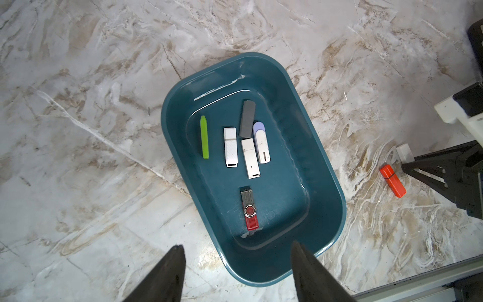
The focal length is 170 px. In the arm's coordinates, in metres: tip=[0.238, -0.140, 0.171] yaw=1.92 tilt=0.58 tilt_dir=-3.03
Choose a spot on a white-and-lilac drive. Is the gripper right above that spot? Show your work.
White-and-lilac drive: pixel (260, 142)
Where the gripper would land: (223, 201)
Offset right in the picture ~ 0.055 m
Offset up in the picture ~ 0.082 m
Picture right, in the arm's axes = (cos(yaw), sin(yaw)) = (cos(1.92), sin(1.92)) = (-0.342, 0.940)
Picture up, in the arm's axes = (-sin(yaw), cos(yaw)) = (-0.940, -0.342)
Move = offset right * picture right + offset up * picture up = 0.055 * (-0.342, 0.940) + 0.082 * (-0.940, -0.342) = (-0.096, 0.024) m
New position = tip + move = (0.238, -0.140) + (-0.096, 0.024) = (0.142, -0.116) m
Length of the move = sqrt((-0.096)**2 + 0.024**2) = 0.099 m
Lined up (within 0.02 m)? 0.099 >= 0.02, so no
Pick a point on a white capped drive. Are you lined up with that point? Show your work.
White capped drive: pixel (230, 146)
Where the gripper would land: (223, 201)
Offset right in the picture ~ 0.009 m
Offset up in the picture ~ 0.075 m
Picture right, in the arm's axes = (cos(yaw), sin(yaw)) = (cos(1.92), sin(1.92)) = (-0.342, 0.940)
Picture up, in the arm's axes = (-sin(yaw), cos(yaw)) = (-0.940, -0.342)
Move = offset right * picture right + offset up * picture up = 0.009 * (-0.342, 0.940) + 0.075 * (-0.940, -0.342) = (-0.074, -0.017) m
New position = tip + move = (0.238, -0.140) + (-0.074, -0.017) = (0.164, -0.157) m
Length of the move = sqrt((-0.074)**2 + (-0.017)**2) = 0.076 m
Lined up (within 0.02 m)? 0.076 >= 0.02, so no
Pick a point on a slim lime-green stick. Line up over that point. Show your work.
Slim lime-green stick: pixel (204, 137)
Where the gripper would land: (223, 201)
Offset right in the picture ~ -0.028 m
Offset up in the picture ~ 0.086 m
Picture right, in the arm's axes = (cos(yaw), sin(yaw)) = (cos(1.92), sin(1.92)) = (-0.342, 0.940)
Picture up, in the arm's axes = (-sin(yaw), cos(yaw)) = (-0.940, -0.342)
Move = offset right * picture right + offset up * picture up = -0.028 * (-0.342, 0.940) + 0.086 * (-0.940, -0.342) = (-0.071, -0.056) m
New position = tip + move = (0.238, -0.140) + (-0.071, -0.056) = (0.167, -0.196) m
Length of the move = sqrt((-0.071)**2 + (-0.056)**2) = 0.090 m
Already lined up (within 0.02 m)? 0.090 >= 0.02, so no
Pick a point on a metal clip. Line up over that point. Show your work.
Metal clip: pixel (249, 210)
Where the gripper would land: (223, 201)
Offset right in the picture ~ 0.037 m
Offset up in the picture ~ -0.011 m
Picture right, in the arm's axes = (cos(yaw), sin(yaw)) = (cos(1.92), sin(1.92)) = (-0.342, 0.940)
Picture up, in the arm's axes = (-sin(yaw), cos(yaw)) = (-0.940, -0.342)
Move = offset right * picture right + offset up * picture up = 0.037 * (-0.342, 0.940) + (-0.011) * (-0.940, -0.342) = (-0.002, 0.039) m
New position = tip + move = (0.238, -0.140) + (-0.002, 0.039) = (0.236, -0.101) m
Length of the move = sqrt((-0.002)**2 + 0.039**2) = 0.039 m
Already lined up (within 0.02 m)? 0.039 >= 0.02, so no
